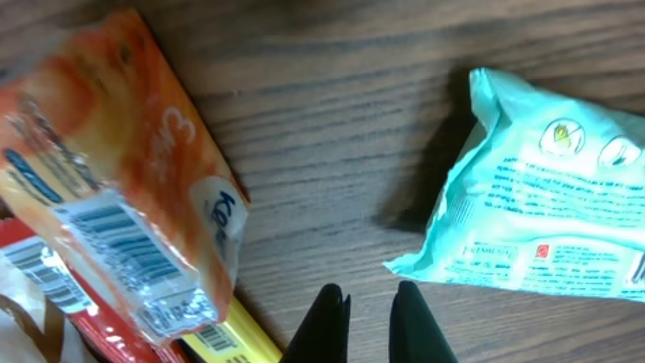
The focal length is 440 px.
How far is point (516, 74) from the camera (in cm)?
14.1
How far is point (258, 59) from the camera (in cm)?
13.1
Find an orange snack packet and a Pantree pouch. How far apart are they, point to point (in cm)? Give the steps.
Orange snack packet: pixel (84, 140), depth ≈ 8.5 cm
Pantree pouch: pixel (595, 195), depth ≈ 13.5 cm
Difference in the image plane ≈ 12.7 cm
Depth difference = 13.5 − 8.5 = 5.0 cm
Straight-line distance = √(difference in the image plane² + depth difference²) = √(12.7² + 5.0²) = 13.6 cm
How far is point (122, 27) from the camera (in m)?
0.111
